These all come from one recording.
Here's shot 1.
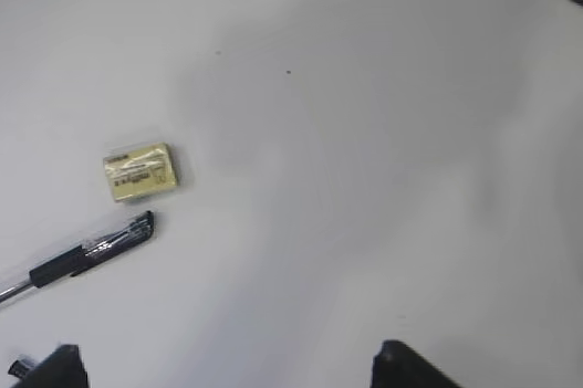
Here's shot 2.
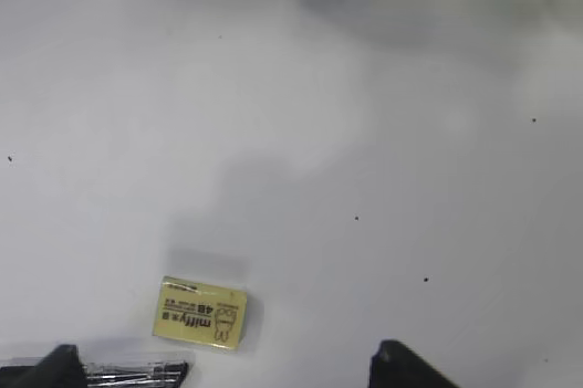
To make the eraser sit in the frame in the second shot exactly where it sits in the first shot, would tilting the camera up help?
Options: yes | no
no
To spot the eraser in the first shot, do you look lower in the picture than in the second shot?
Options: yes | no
no
